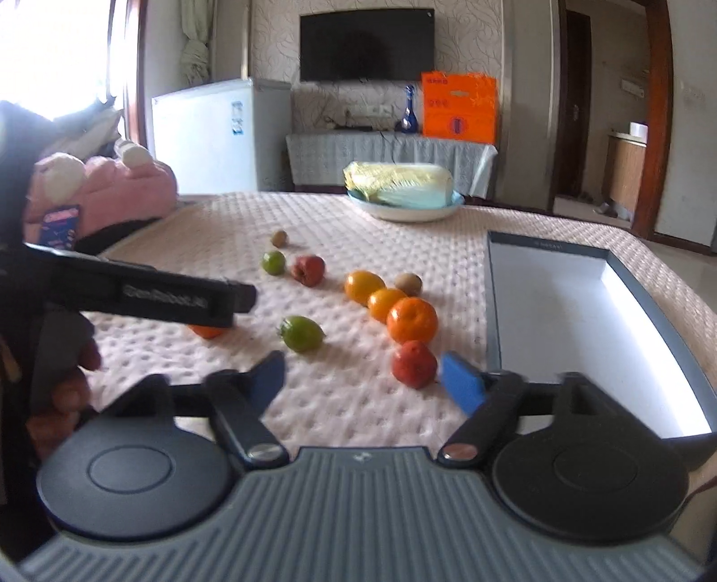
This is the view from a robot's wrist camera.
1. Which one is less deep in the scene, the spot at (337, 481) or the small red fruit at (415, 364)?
The spot at (337, 481)
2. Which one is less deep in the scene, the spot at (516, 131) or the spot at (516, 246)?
The spot at (516, 246)
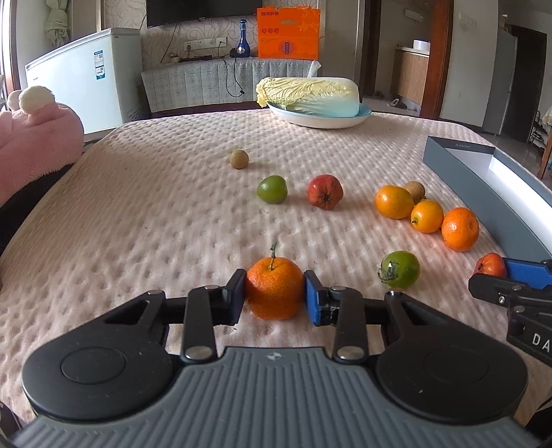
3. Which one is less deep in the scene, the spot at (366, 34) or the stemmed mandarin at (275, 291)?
The stemmed mandarin at (275, 291)
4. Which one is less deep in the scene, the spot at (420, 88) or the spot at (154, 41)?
The spot at (154, 41)
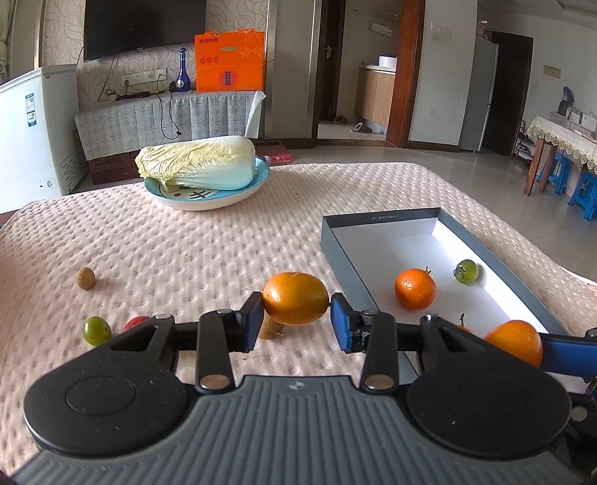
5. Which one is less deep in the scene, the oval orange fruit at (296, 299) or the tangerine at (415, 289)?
The oval orange fruit
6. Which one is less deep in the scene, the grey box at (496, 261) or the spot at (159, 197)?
The grey box at (496, 261)
